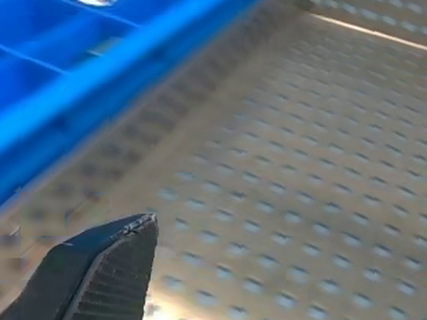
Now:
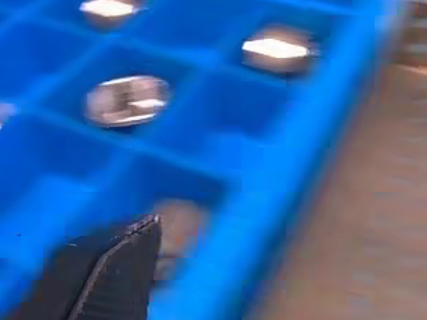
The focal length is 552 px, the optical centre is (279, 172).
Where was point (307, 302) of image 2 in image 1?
[194, 124]
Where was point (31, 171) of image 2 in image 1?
[22, 30]
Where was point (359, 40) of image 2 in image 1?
out of view
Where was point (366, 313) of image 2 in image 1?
[232, 134]
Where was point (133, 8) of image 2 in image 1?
out of view
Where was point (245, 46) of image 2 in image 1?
out of view
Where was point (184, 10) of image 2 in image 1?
out of view
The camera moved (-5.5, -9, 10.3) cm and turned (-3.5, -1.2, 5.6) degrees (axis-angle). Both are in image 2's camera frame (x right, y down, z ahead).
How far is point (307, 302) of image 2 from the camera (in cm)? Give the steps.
Same point in image 1: (194, 124)
Lens distortion: small
With the camera's turn undone = (194, 124) rotated by (3.5, 1.2, -5.6) degrees = (199, 98)
Shift in y = 98 − 302 = -204 px
Pixels from centre = 98 − 172 = -74 px
Depth = (focal length × move down − pixels from centre × move ahead) ÷ shift = (552 × (-9) − (-74) × 10.3) ÷ (-204) = (-4968 − (-762.2)) ÷ (-204) = -4205.8 ÷ (-204) = 20.6 cm
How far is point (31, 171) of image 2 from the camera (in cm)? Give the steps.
Same point in image 1: (22, 30)
Lens distortion: small
With the camera's turn undone = (22, 30) rotated by (3.5, 1.2, -5.6) degrees = (18, 21)
Shift in y = 21 − 171 = -150 px
Pixels from centre = 21 − 172 = -151 px
Depth = (focal length × move down − pixels from centre × move ahead) ÷ shift = (552 × (-9) − (-151) × 10.3) ÷ (-150) = (-4968 − (-1555.3)) ÷ (-150) = -3412.7 ÷ (-150) = 22.8 cm
